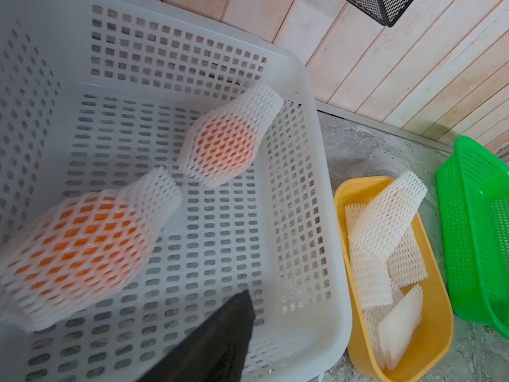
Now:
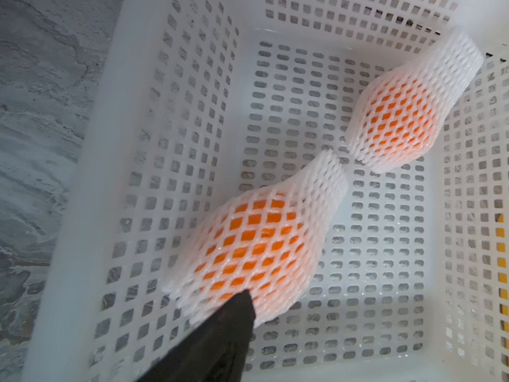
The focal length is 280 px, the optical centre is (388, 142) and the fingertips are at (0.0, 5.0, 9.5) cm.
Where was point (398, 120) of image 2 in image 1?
[220, 140]
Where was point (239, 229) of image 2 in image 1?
[62, 229]
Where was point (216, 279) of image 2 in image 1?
[30, 272]
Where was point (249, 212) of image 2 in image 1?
[76, 216]
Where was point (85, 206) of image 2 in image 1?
out of view
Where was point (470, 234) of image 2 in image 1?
[292, 226]
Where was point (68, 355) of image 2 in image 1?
out of view
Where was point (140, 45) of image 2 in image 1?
out of view
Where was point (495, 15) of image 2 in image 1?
[288, 74]
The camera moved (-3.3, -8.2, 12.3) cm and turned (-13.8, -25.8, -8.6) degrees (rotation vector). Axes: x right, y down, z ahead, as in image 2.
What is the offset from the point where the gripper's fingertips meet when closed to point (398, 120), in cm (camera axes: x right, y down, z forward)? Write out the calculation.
Same point in image 1: (220, 140)
Lens distortion: small
Without the rotation = (220, 140) rotated by (13.8, 25.8, 8.6) degrees = (366, 62)
Parallax in y = 62 − 120 = -58 px
Pixels from centre = 62 − 142 = -80 px
Depth = (focal length × move down − pixels from centre × move ahead) / parallax = (280 × (-8.2) − (-80) × 12.3) / (-58) = (-2296 − (-984)) / (-58) = -1312 / (-58) = 22.6 cm
Right of the camera ≈ 0.8 cm
Down from the camera ≈ -1.6 cm
Offset = (right, down, depth) − fingertips = (0.8, -1.6, 22.6) − (0.0, 5.0, 9.5) = (0.8, -6.6, 13.1) cm
Between the fingers? no
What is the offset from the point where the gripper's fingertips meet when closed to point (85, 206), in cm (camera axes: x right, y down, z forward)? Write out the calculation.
Same point in image 1: out of view, so can't triangulate
Depth ≈ 12.5 cm
Right of the camera ≈ -13.6 cm
Down from the camera ≈ 2.7 cm
Offset = (right, down, depth) − fingertips = (-13.6, 2.7, 12.5) − (0.0, 5.0, 9.5) = (-13.6, -2.3, 3.0) cm
Between the fingers? no
